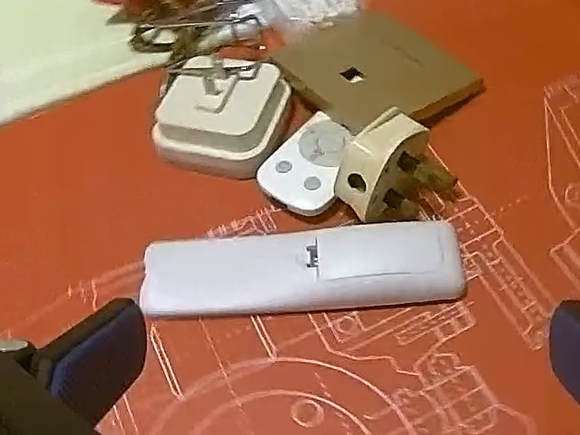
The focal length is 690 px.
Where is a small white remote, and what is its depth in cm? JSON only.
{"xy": [308, 167], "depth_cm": 33.7}
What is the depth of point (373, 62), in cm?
38.4
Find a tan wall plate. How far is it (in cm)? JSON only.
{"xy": [381, 76], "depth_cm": 37.5}
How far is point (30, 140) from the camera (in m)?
0.371
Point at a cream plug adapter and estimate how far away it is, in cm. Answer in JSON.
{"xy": [389, 162], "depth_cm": 30.2}
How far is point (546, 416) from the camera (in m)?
0.265
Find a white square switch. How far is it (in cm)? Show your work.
Pixel: (225, 117)
Opposite edges: (160, 102), (284, 127)
Size in pixels = sqrt((284 - 160)**2 + (127 - 102)**2) = 126 px
Physical size ~ 6.7 cm
Distance from the camera = focal length * physical size / size in pixels = 690 * 6.7 / 126 = 36.7 cm
